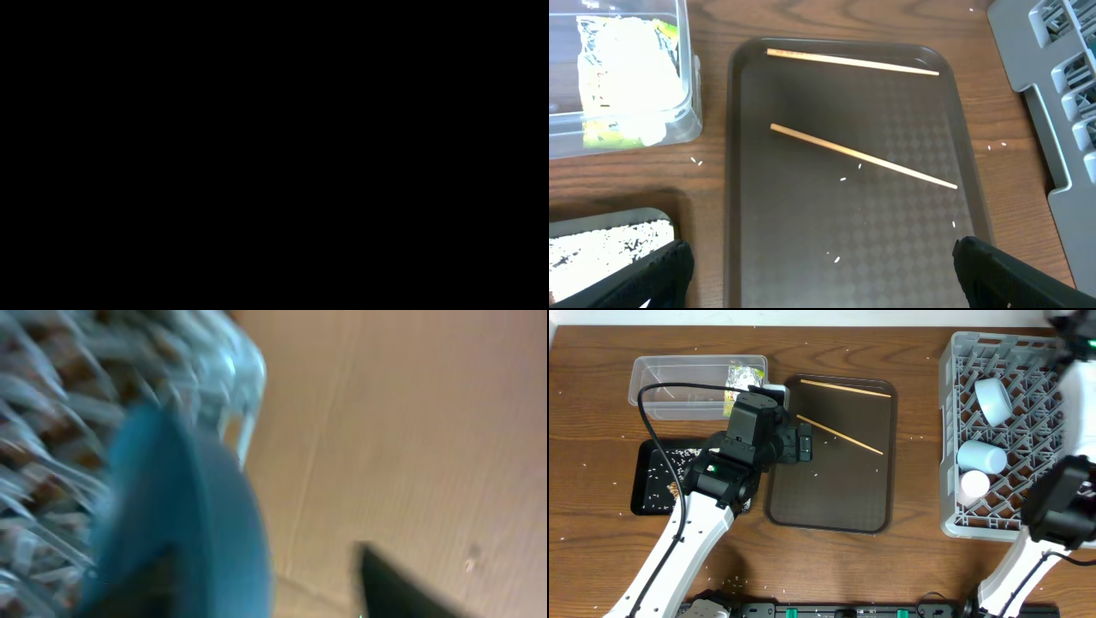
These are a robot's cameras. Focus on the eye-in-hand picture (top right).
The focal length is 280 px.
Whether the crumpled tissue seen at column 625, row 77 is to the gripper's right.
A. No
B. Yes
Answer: A
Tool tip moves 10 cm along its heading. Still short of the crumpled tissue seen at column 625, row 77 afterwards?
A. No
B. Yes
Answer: B
